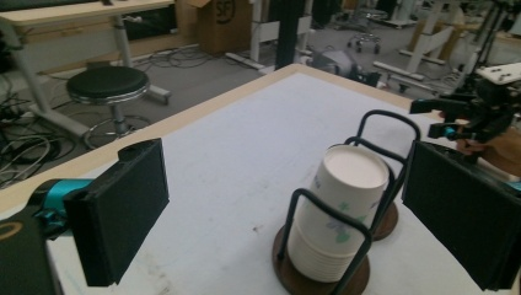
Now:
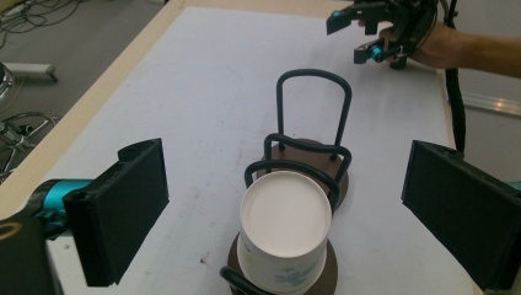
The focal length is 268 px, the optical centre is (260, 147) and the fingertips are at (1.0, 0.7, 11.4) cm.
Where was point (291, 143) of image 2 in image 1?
[366, 143]
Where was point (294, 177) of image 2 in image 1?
[364, 154]
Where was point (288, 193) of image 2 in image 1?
[356, 162]
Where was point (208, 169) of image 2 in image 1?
[280, 173]
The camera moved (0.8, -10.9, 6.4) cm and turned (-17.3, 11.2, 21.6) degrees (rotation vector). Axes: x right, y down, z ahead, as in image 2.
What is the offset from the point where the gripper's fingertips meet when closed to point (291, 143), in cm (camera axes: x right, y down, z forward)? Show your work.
In image 1: (366, 143)
Lens distortion: small
Without the rotation = (366, 143) rotated by (17.3, -11.2, -21.6) degrees = (291, 33)
Shift in y = 33 - 143 = -110 px
Pixels from centre = 33 - 147 = -114 px
Depth = (focal length * move down - pixels from centre * move ahead) / shift = (268 * (-10.9) - (-114) * 6.4) / (-110) = (-2921.2 - (-729.6)) / (-110) = -2191.6 / (-110) = 19.9 cm
Right of the camera = (x - centre x) * depth / focal length = (291 - 260) * 19.9 / 268 = 2.3 cm
Down from the camera = (y - centre y) * depth / focal length = (143 - 147) * 19.9 / 268 = -0.3 cm
From the fingertips = (right, down, depth) - fingertips = (2.3, -0.3, 19.9) - (1.0, 0.7, 11.4) = (1.3, -1.0, 8.5) cm
If I closed now, would that point be between the fingertips? no
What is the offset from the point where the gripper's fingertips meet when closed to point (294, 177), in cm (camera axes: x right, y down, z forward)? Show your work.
In image 1: (364, 154)
Lens distortion: small
Without the rotation = (364, 154) rotated by (17.3, -11.2, -21.6) degrees = (292, 45)
Shift in y = 45 - 177 = -132 px
Pixels from centre = 45 - 147 = -102 px
Depth = (focal length * move down - pixels from centre * move ahead) / shift = (268 * (-10.9) - (-102) * 6.4) / (-132) = (-2921.2 - (-652.8)) / (-132) = -2268.4 / (-132) = 17.2 cm
Right of the camera = (x - centre x) * depth / focal length = (294 - 260) * 17.2 / 268 = 2.2 cm
Down from the camera = (y - centre y) * depth / focal length = (177 - 147) * 17.2 / 268 = 1.9 cm
From the fingertips = (right, down, depth) - fingertips = (2.2, 1.9, 17.2) - (1.0, 0.7, 11.4) = (1.2, 1.2, 5.8) cm
If I closed now, would that point be between the fingertips? no
